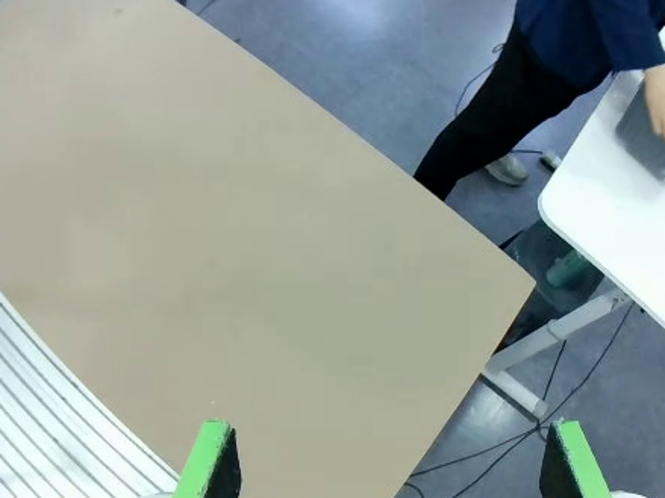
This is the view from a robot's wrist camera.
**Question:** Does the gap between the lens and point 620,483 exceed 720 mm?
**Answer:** yes

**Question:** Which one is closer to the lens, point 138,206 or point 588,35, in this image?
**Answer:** point 138,206

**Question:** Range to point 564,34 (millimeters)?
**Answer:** 1066 mm

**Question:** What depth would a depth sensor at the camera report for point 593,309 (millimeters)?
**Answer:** 1194 mm

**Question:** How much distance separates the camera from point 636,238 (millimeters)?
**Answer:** 995 mm

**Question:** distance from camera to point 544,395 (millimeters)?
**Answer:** 1759 mm

